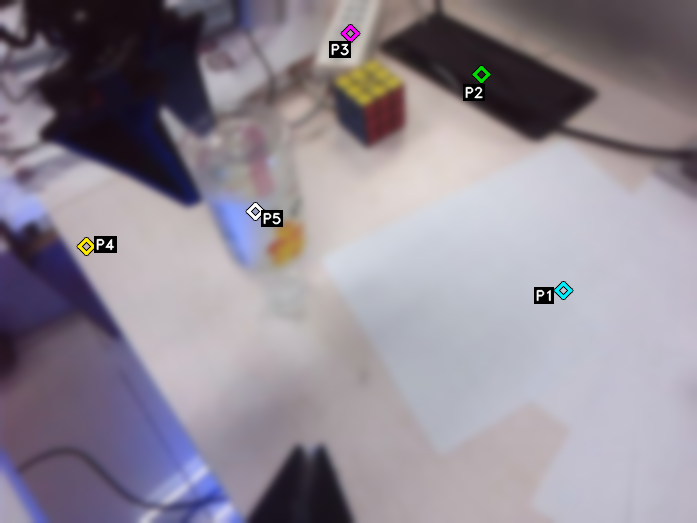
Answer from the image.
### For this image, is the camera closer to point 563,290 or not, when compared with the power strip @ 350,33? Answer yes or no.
Yes

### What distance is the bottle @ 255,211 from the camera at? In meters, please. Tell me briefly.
0.314 meters.

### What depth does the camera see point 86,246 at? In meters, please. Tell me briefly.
0.522 meters or so.

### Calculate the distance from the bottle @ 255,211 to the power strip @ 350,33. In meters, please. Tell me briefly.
About 0.406 meters, straight-line.

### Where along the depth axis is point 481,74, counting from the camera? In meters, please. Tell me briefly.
Somewhere near 0.605 meters.

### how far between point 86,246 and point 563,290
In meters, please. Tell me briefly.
They're about 0.475 meters apart.

